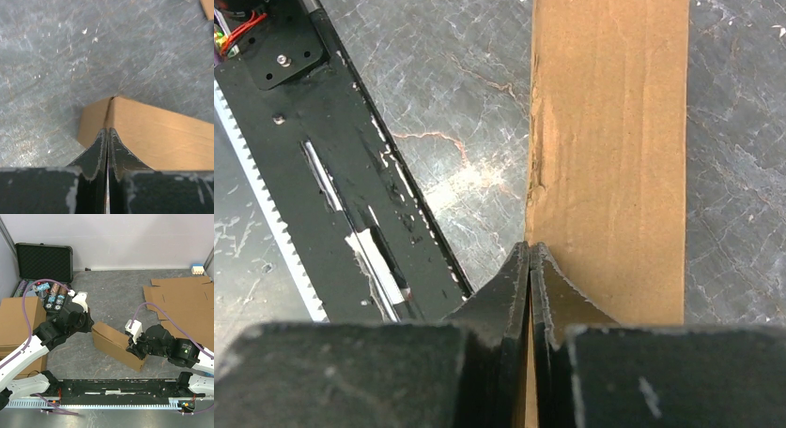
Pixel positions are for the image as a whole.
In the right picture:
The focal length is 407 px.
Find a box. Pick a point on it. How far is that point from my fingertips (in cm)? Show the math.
Where the fingertips would meet: at (529, 250), depth ~ 15.0 cm
Box: at (617, 119), depth ~ 15.3 cm
Ahead = object depth - fingertip depth = 15.3 - 15.0 = 0.3 cm
Right of the fingertips ~ 3.3 cm
Down from the fingertips ~ -4.9 cm
Straight-line distance = sqrt(ahead**2 + right**2 + down**2) = sqrt(0.3**2 + 3.3**2 + (-4.9)**2) = 5.9 cm
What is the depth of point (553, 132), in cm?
15.3
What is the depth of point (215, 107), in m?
0.371
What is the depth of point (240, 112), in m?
0.367
